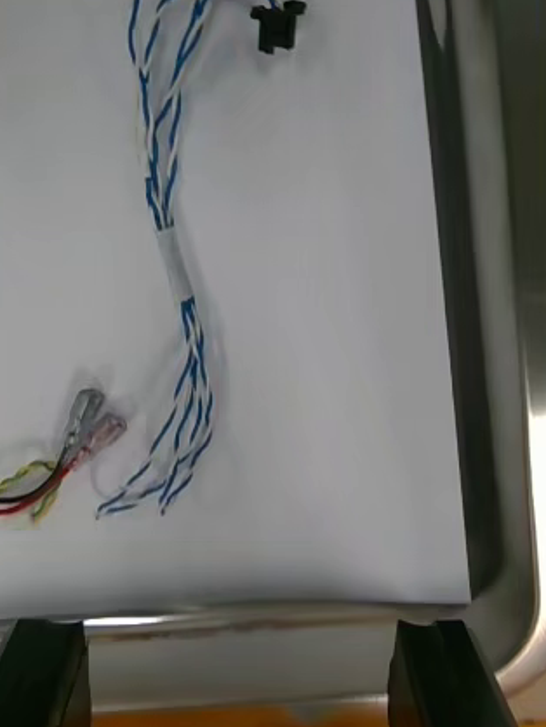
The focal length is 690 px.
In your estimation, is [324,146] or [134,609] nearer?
[324,146]

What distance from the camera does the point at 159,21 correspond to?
0.158 metres

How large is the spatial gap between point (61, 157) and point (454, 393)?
0.397 feet

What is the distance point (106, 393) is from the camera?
0.642ft

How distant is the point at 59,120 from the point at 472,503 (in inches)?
5.93

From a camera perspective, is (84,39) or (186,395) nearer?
(84,39)

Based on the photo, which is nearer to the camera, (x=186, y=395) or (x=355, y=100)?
(x=355, y=100)

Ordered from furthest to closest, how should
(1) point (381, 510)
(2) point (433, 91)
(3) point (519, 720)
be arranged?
(3) point (519, 720), (1) point (381, 510), (2) point (433, 91)

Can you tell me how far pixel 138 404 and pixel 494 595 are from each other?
11.3 centimetres

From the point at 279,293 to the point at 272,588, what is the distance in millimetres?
95

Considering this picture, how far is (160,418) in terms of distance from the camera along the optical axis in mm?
198

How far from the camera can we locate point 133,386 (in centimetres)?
19.5

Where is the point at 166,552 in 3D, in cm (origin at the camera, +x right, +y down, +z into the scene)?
(-3.3, 5.8, 21.5)

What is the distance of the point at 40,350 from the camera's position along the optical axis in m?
0.192

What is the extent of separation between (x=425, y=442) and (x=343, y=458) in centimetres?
2.3

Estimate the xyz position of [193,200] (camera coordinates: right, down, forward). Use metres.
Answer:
(-0.020, -0.042, 0.174)

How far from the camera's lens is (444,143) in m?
0.163

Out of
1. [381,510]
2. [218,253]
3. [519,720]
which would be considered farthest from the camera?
[519,720]

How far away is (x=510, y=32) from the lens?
0.433ft

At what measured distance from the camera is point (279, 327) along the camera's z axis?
7.32 inches

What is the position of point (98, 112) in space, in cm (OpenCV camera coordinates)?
(-4.4, -6.3, 16.6)

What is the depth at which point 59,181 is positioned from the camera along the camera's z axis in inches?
6.83

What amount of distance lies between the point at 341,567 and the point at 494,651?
0.047 metres
